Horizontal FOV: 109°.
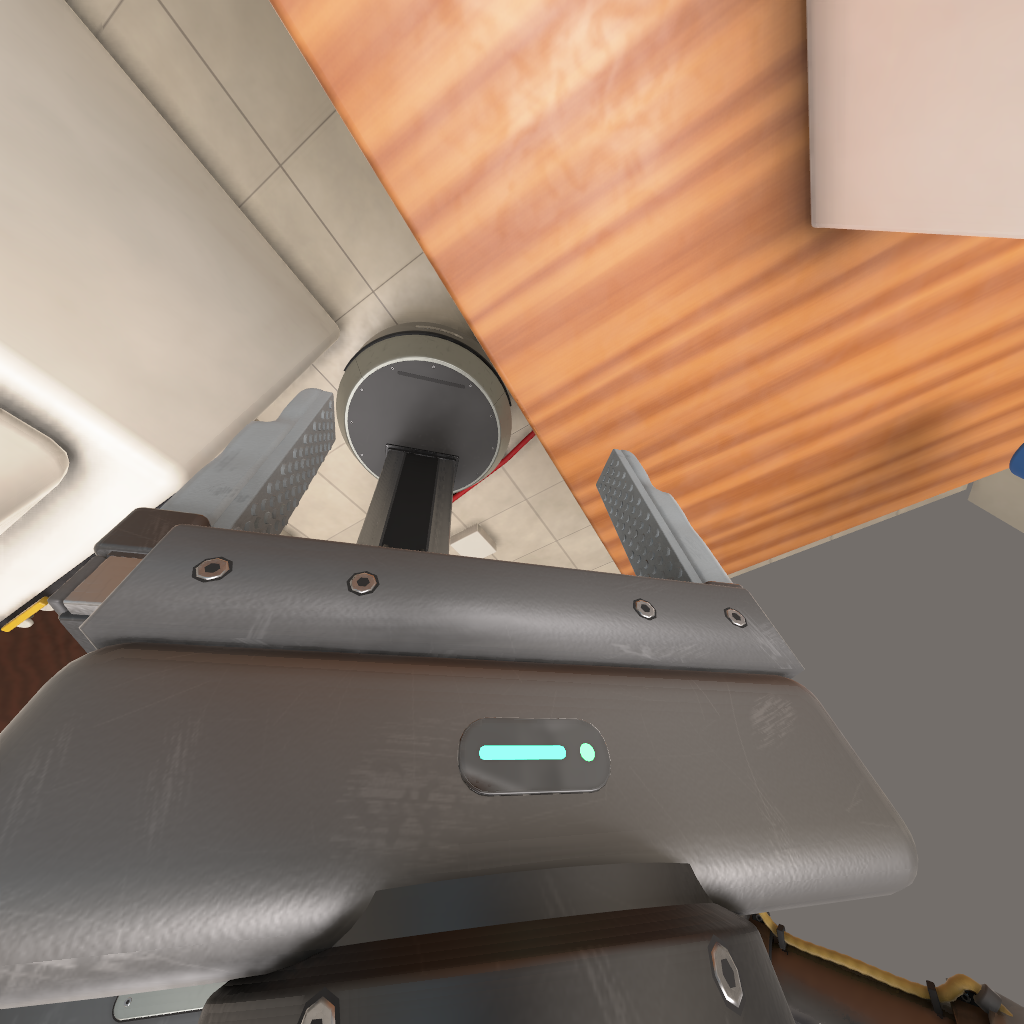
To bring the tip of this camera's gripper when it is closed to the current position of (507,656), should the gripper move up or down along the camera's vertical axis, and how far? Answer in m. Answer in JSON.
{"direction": "down", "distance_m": 0.050}

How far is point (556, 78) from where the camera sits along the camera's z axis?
0.915 ft

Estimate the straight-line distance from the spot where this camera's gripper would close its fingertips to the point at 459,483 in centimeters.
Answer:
113.2

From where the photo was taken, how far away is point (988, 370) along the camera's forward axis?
0.467 m

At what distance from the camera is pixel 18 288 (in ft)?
1.457

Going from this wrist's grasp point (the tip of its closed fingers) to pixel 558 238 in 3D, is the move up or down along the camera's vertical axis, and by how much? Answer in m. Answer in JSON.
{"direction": "up", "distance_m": 0.229}

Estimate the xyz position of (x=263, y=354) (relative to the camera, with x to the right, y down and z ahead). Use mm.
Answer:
(-529, -335, 776)

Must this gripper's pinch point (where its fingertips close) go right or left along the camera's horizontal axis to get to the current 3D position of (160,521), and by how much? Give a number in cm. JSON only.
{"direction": "left", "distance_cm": 5.2}

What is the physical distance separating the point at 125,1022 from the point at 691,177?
29.28 inches

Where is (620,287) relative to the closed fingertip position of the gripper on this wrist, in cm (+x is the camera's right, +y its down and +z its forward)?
(12.4, -20.2, 22.3)

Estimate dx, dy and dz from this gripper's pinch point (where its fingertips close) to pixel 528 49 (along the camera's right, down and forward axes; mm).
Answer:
(25, -313, 119)

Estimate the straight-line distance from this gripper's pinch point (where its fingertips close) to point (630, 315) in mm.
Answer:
333

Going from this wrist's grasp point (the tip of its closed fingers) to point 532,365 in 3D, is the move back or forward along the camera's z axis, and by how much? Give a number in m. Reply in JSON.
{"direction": "forward", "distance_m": 0.266}

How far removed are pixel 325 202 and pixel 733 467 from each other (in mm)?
1194

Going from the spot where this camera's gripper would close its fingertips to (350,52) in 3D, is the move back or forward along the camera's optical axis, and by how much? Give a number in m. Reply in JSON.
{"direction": "forward", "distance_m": 0.113}

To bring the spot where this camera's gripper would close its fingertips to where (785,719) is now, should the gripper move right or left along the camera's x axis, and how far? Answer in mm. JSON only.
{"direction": "right", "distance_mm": 56}

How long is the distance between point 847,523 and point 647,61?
697 millimetres

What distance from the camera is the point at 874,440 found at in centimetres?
52.2

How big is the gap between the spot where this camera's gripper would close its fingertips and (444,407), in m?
0.998

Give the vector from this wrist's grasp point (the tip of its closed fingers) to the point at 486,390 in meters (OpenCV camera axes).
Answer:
(-0.062, -0.329, 0.920)
